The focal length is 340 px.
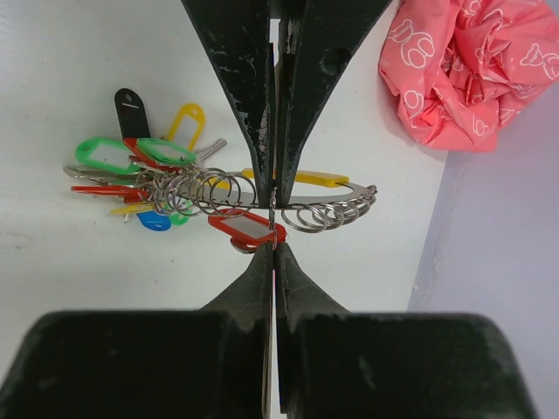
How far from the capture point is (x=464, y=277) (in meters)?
0.625

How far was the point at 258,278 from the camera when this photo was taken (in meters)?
0.101

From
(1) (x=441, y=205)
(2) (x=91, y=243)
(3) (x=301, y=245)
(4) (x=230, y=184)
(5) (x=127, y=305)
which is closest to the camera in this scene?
(4) (x=230, y=184)

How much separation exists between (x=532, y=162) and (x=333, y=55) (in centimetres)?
63.1

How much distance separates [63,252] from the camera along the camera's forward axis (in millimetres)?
225

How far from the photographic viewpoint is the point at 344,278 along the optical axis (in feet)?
1.569

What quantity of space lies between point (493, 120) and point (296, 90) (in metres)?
0.550

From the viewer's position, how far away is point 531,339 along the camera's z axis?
545 mm

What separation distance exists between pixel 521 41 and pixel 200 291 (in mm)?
514

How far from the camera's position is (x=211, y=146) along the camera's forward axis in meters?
0.285

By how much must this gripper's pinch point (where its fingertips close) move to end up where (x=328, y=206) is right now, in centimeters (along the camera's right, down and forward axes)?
(2.4, -1.9, 0.4)

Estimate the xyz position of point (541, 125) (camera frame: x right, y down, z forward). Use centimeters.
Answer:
(43.7, -14.3, 56.3)

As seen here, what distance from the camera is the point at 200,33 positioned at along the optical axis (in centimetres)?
8.0

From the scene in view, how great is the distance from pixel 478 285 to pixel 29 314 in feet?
2.135

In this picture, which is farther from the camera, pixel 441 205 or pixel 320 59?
pixel 441 205

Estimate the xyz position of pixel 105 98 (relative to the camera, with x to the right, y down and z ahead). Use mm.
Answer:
(-114, -74, 222)

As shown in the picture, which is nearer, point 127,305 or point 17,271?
point 17,271

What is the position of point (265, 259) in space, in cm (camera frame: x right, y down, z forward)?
(-0.5, 1.7, 12.0)

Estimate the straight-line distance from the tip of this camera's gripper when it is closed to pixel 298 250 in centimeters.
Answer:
24.8

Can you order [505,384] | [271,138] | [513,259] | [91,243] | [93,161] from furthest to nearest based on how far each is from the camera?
1. [513,259]
2. [91,243]
3. [93,161]
4. [271,138]
5. [505,384]

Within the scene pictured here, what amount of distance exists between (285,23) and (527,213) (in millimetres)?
633

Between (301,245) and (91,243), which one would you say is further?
(301,245)

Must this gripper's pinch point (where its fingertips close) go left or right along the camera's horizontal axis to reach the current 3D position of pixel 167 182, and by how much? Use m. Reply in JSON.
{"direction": "left", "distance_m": 0.057}

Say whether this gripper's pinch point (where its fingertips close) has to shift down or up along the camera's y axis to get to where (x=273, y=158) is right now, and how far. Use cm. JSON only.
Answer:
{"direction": "up", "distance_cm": 3.6}

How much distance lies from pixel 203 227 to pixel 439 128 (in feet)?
1.334

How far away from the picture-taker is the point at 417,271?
2.163ft

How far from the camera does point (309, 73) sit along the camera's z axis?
94 mm
